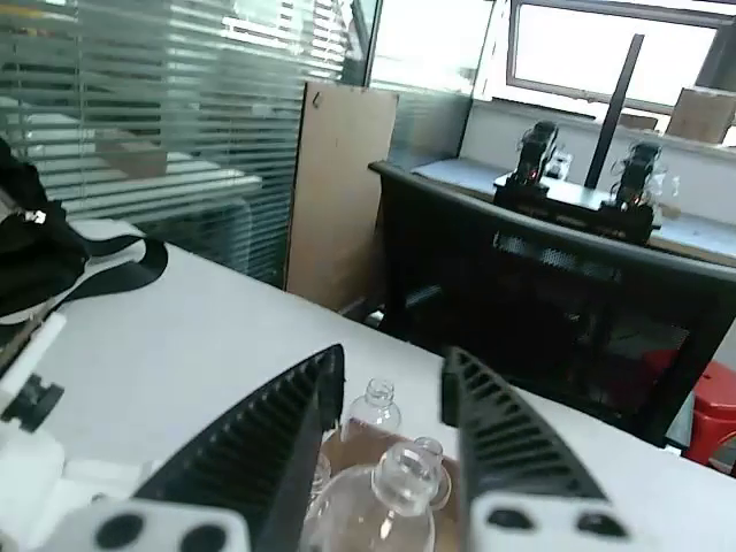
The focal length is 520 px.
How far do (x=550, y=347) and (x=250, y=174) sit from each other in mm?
979

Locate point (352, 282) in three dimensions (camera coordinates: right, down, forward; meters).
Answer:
(-0.110, 0.023, 2.042)

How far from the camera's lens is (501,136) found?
2.524 meters

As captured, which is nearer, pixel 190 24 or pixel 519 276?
pixel 519 276

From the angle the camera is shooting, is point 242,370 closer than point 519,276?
Yes

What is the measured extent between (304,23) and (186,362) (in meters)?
1.167

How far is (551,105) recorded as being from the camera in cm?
232.2

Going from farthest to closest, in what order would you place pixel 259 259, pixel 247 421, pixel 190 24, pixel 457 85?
pixel 457 85, pixel 259 259, pixel 190 24, pixel 247 421

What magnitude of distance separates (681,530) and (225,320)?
53.2 cm

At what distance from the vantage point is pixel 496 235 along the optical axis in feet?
2.560

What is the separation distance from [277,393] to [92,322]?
578 millimetres

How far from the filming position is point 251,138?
1407mm

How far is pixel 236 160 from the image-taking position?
4.565 ft

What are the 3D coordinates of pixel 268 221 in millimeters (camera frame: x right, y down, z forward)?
(-347, -171, 1608)

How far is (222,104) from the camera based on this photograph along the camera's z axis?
4.234ft

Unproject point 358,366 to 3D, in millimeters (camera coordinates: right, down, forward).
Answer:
(-27, 108, 620)

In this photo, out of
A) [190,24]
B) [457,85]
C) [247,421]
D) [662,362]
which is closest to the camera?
[247,421]

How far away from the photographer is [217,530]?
0.072 meters

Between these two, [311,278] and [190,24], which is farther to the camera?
[311,278]

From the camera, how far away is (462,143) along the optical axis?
2.608 metres

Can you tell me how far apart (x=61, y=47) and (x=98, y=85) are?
0.094m

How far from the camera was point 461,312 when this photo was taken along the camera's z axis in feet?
2.866

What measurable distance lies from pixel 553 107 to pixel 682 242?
976 millimetres
